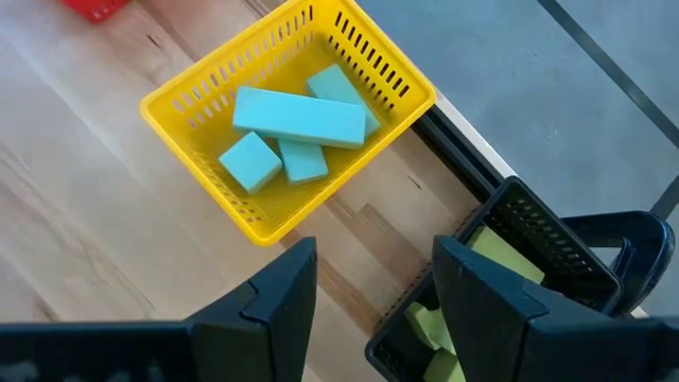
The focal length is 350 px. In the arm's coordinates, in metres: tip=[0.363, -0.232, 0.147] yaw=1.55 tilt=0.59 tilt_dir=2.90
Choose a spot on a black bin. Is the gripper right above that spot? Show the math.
Black bin: at (542, 246)
Where the gripper would land: (330, 260)
Error right in the picture: about 0.159 m
Error up in the picture: about 0.010 m
Picture right, in the arm's axes = (cos(yaw), sin(yaw)) = (cos(1.55), sin(1.55)) = (0.021, 1.000)
Picture up, in the arm's axes = (-sin(yaw), cos(yaw)) = (-1.000, 0.021)
Move = error right * picture right + error up * picture up = 0.159 * (0.021, 1.000) + 0.010 * (-1.000, 0.021) = (-0.007, 0.159) m
Target = tip + move = (0.363, -0.232) + (-0.007, 0.159) = (0.356, -0.073) m
Distance to move = sqrt((-0.007)^2 + 0.159^2) = 0.159 m
Lined up (within 0.02 m)? 0.159 >= 0.02, so no
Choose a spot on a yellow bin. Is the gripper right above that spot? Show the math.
Yellow bin: at (225, 119)
Where the gripper would land: (330, 260)
Error right in the picture: about -0.081 m
Error up in the picture: about 0.101 m
Picture right, in the arm's axes = (cos(yaw), sin(yaw)) = (cos(1.55), sin(1.55)) = (0.021, 1.000)
Picture up, in the arm's axes = (-sin(yaw), cos(yaw)) = (-1.000, 0.021)
Move = error right * picture right + error up * picture up = -0.081 * (0.021, 1.000) + 0.101 * (-1.000, 0.021) = (-0.103, -0.079) m
Target = tip + move = (0.363, -0.232) + (-0.103, -0.079) = (0.260, -0.311) m
Distance to move = sqrt((-0.103)^2 + (-0.079)^2) = 0.130 m
Lined up (within 0.02 m)? 0.130 >= 0.02, so no
